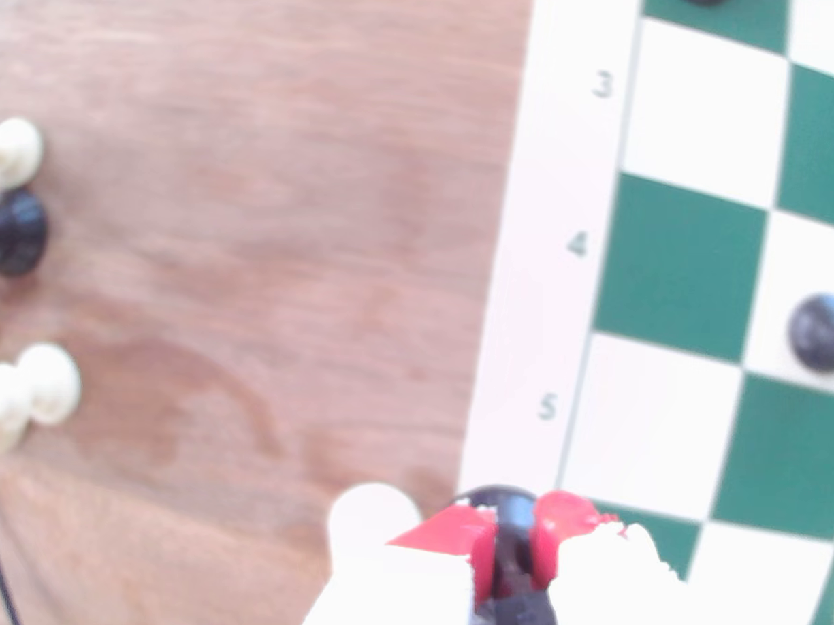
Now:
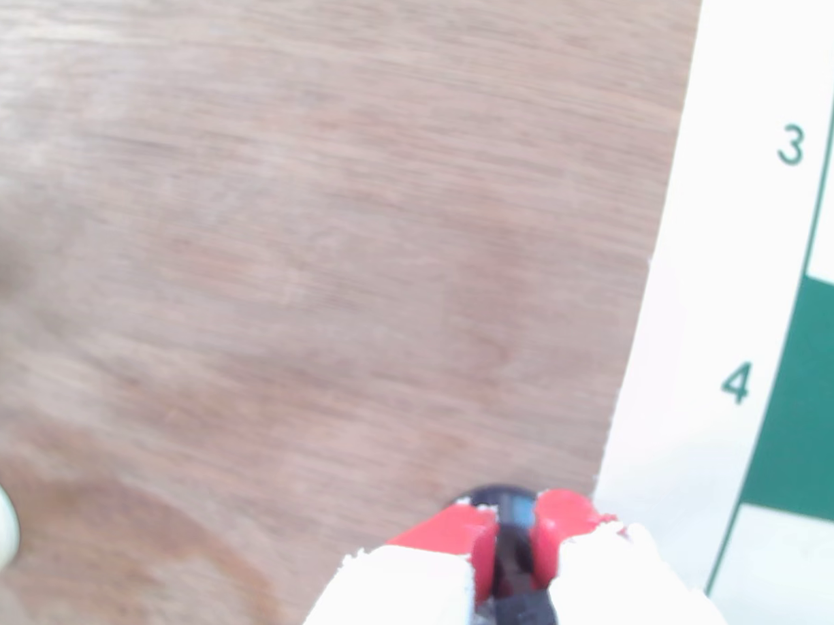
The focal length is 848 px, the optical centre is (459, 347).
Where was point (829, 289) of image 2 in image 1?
[640, 180]
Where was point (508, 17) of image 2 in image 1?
[413, 14]
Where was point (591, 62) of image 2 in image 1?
[467, 40]
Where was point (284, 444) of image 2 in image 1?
[274, 300]
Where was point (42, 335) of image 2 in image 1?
[105, 241]
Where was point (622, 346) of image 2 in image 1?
[494, 222]
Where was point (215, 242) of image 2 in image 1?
[227, 169]
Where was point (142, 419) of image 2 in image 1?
[177, 292]
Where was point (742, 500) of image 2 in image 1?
[593, 329]
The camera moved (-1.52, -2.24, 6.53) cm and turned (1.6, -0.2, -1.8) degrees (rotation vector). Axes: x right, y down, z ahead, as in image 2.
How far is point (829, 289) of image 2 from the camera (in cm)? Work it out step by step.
Same point in image 1: (640, 180)
Lens distortion: too large to triangulate
Depth ≈ 11.8 cm
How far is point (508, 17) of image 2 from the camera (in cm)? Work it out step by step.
Same point in image 1: (413, 14)
Lens distortion: too large to triangulate
Depth ≈ 11.8 cm
